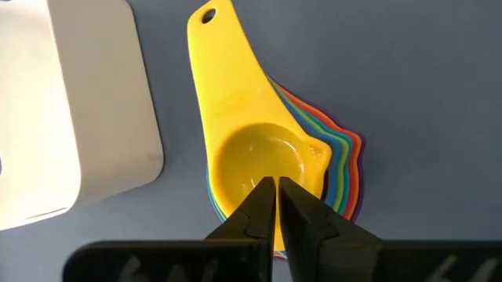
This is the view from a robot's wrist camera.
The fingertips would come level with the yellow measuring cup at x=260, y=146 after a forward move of 0.020 m.
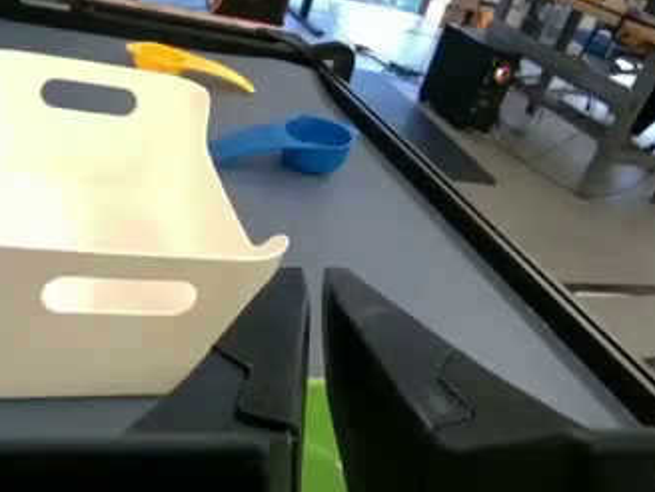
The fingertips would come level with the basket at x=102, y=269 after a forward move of 0.114 m.
